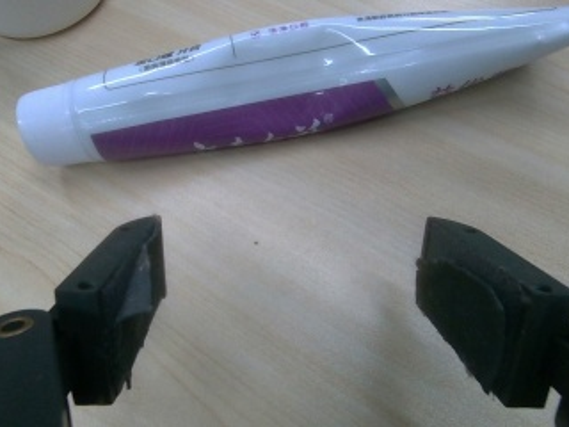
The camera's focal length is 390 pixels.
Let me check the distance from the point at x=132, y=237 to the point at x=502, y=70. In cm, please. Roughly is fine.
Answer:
13 centimeters
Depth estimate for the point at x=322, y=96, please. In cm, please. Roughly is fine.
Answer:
13 centimeters
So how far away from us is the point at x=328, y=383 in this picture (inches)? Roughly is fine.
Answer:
5 inches
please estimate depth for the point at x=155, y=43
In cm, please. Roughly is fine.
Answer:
17 centimeters
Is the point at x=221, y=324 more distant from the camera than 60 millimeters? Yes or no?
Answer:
Yes
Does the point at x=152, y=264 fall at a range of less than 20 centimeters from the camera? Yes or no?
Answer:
Yes
